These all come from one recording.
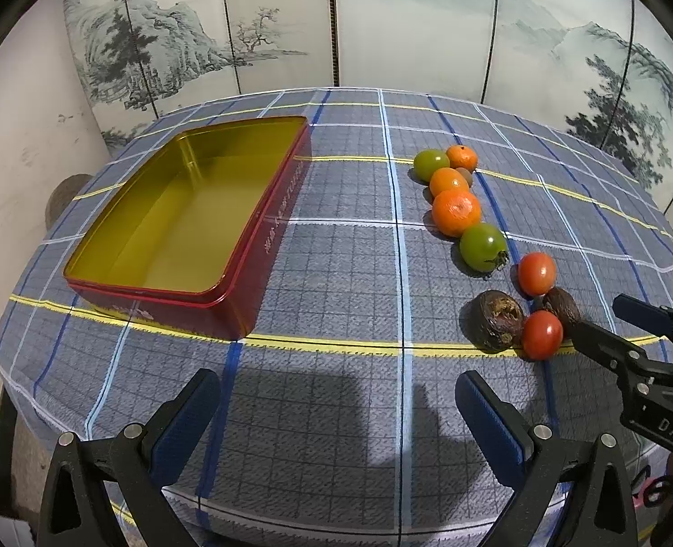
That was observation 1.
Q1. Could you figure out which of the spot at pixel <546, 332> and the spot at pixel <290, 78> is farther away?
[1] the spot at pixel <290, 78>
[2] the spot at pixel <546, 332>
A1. [1]

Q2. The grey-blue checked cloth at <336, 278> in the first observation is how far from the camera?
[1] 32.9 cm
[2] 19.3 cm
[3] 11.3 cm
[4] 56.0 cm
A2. [2]

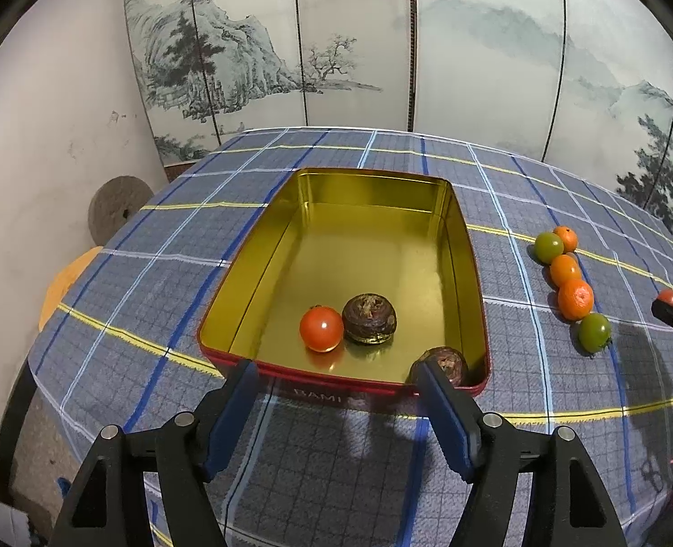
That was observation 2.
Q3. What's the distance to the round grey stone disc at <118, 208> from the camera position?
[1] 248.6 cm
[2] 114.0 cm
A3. [2]

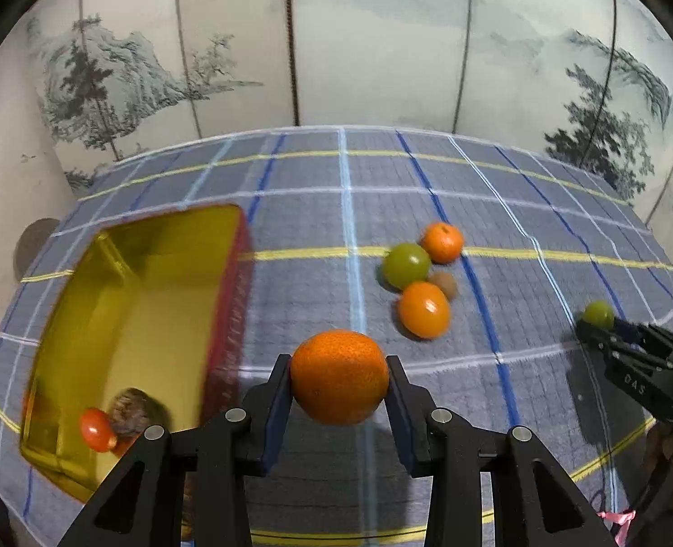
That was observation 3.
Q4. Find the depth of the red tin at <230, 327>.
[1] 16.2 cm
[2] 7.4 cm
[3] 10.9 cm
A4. [1]

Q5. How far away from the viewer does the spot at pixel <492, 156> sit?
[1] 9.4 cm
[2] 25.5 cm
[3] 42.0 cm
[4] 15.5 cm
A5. [3]

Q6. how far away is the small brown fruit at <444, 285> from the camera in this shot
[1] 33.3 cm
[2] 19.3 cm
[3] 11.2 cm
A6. [2]

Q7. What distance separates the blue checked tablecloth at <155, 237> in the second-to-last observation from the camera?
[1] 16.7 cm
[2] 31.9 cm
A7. [2]

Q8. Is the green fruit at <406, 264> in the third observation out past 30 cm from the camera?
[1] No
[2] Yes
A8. [1]

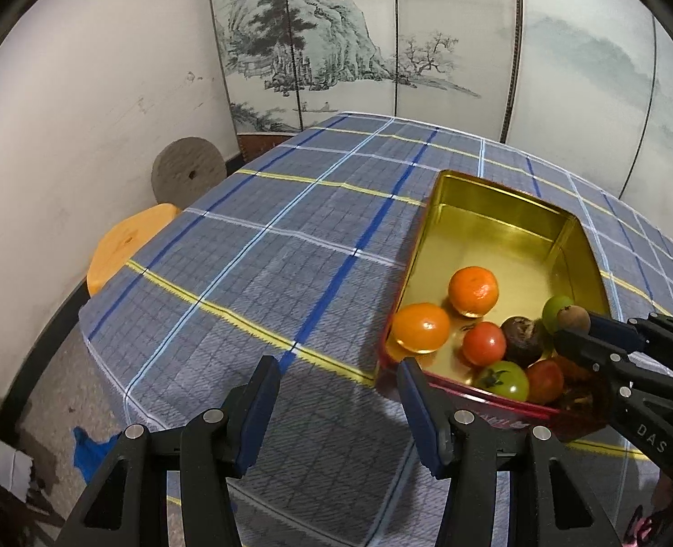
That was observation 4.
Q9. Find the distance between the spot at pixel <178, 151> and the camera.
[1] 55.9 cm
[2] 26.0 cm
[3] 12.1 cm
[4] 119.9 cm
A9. [4]

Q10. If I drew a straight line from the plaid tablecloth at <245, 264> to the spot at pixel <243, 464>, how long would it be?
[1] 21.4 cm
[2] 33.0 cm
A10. [1]

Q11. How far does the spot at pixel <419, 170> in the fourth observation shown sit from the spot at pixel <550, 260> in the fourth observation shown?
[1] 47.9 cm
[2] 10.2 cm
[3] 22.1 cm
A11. [3]

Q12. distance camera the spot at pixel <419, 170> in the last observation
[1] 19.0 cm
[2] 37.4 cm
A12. [2]

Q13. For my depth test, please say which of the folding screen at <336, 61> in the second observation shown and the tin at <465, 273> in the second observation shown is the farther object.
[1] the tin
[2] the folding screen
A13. [2]

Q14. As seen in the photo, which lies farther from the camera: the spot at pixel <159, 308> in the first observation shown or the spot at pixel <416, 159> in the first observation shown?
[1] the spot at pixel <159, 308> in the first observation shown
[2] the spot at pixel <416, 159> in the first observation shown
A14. [2]

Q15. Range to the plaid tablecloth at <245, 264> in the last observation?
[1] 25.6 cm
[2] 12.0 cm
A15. [1]

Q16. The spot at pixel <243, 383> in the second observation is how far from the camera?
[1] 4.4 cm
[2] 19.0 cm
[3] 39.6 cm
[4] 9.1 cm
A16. [4]

